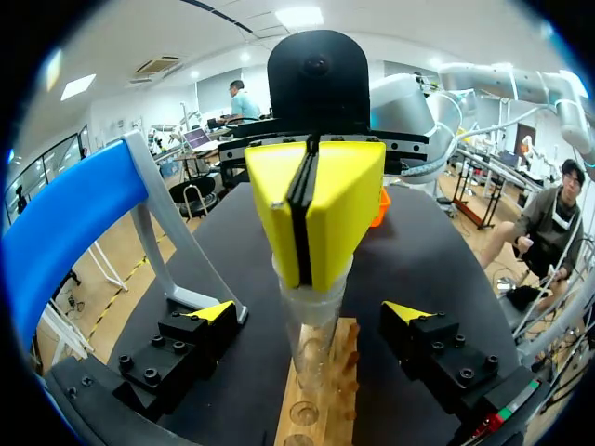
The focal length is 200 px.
Operator: Give the depth of the spot at pixel (147, 300) relative to the camera. I need it in cm.
Robot: 26.7
Operator: I need to know which is nearer the camera, the spot at pixel (249, 241) or the spot at pixel (163, 223).
Robot: spot at pixel (163, 223)
Operator: please estimate depth for the spot at pixel (352, 384)
I need it in cm.
Robot: 16.6
Operator: For this image, is the spot at pixel (183, 150) less than 100 centimeters away from the camera?
Robot: No
Operator: In terms of distance to the camera, which is greater: the spot at pixel (238, 388) or the spot at pixel (201, 83)?
Robot: spot at pixel (201, 83)
Operator: Roughly how far is the spot at pixel (352, 384) from the spot at pixel (238, 388) in the actual scene? I need it in cm.
Robot: 13.6
